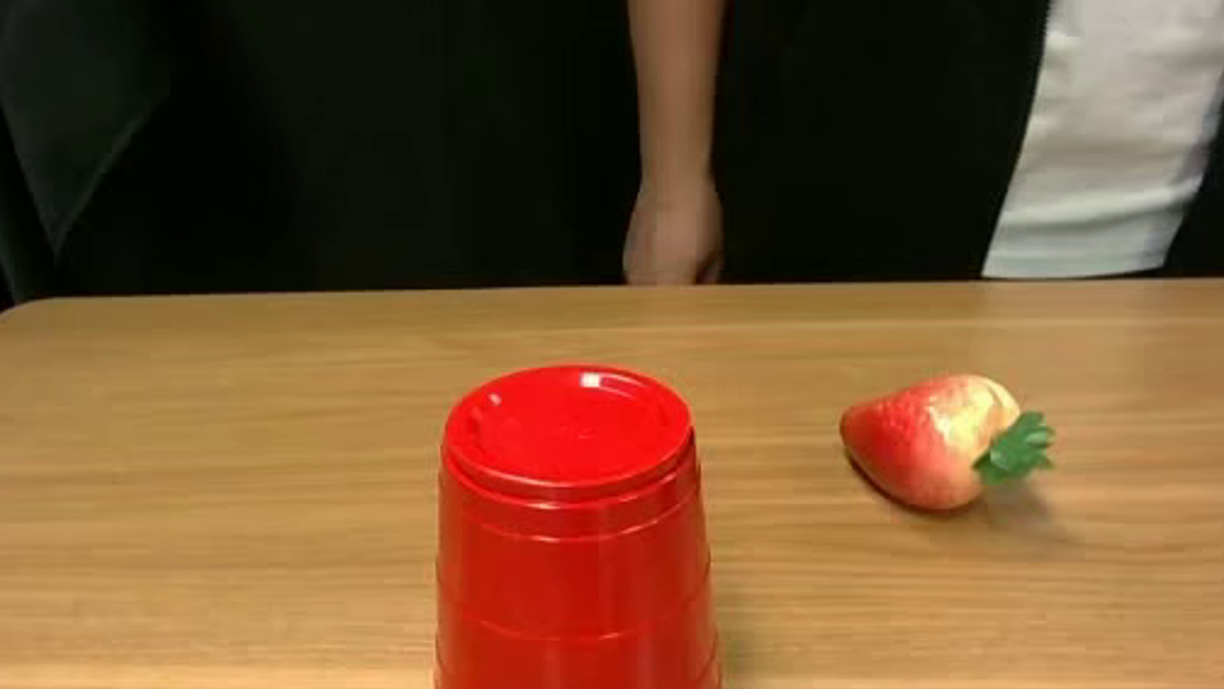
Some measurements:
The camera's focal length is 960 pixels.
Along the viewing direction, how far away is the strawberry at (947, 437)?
37 cm

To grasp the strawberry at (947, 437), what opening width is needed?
7 cm

